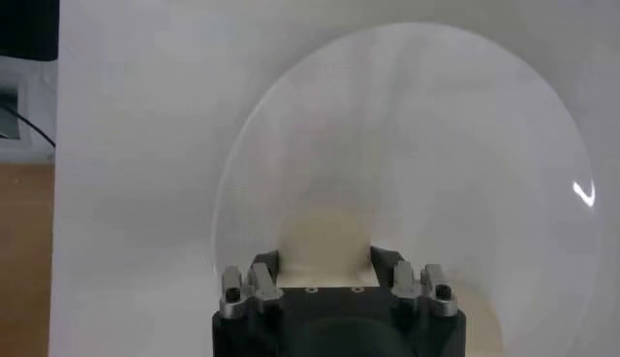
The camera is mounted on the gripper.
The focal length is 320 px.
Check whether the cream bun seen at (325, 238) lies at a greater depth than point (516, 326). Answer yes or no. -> no
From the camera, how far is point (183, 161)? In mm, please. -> About 232 mm from the camera.
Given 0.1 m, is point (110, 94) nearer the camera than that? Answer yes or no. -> no
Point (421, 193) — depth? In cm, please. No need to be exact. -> It's roughly 26 cm from the lens.
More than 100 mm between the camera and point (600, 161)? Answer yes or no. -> yes
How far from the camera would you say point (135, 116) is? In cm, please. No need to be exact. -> Looks like 23 cm.
